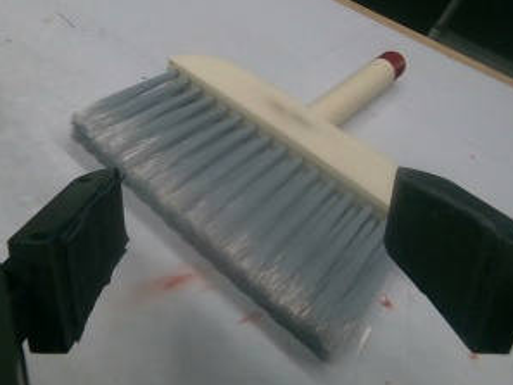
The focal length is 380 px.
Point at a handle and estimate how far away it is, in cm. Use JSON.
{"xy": [337, 106], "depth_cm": 22.8}
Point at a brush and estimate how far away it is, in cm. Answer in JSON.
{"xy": [268, 187], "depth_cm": 16.6}
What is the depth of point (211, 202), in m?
0.155
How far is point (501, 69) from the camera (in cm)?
139.0
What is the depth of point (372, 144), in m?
0.238
